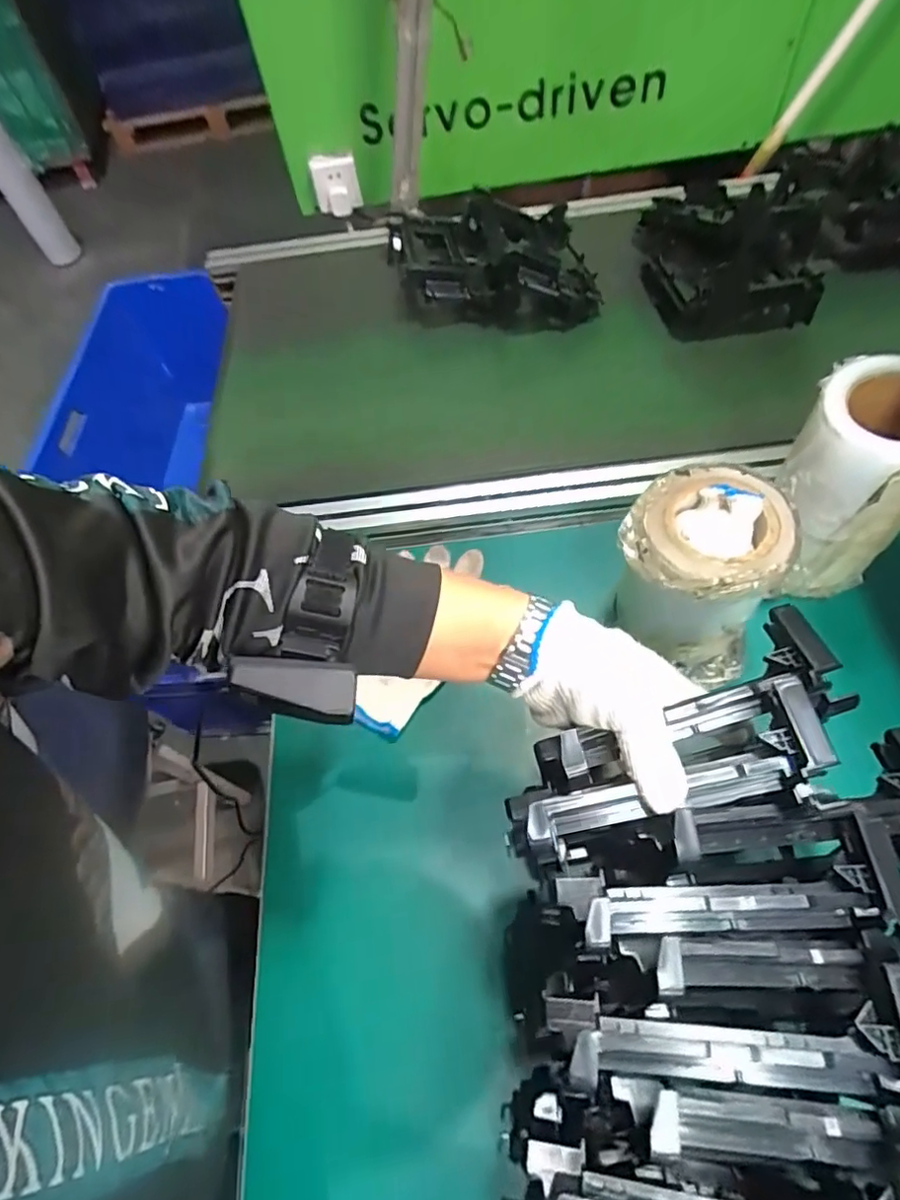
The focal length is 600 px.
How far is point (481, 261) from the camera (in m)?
0.744
